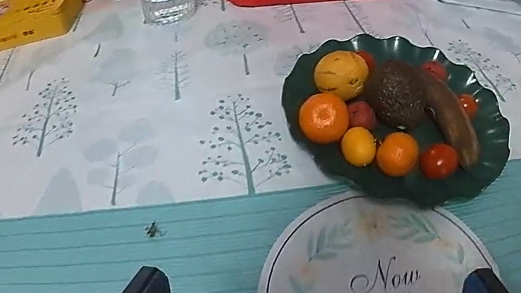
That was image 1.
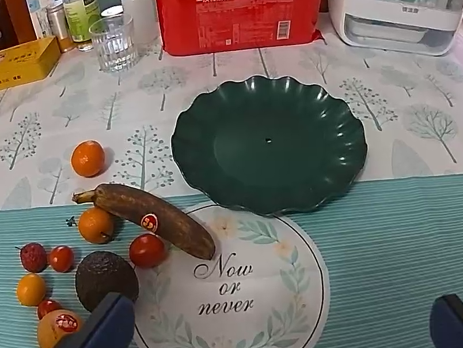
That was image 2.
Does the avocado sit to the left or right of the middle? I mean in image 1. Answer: right
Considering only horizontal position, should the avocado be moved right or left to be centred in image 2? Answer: right
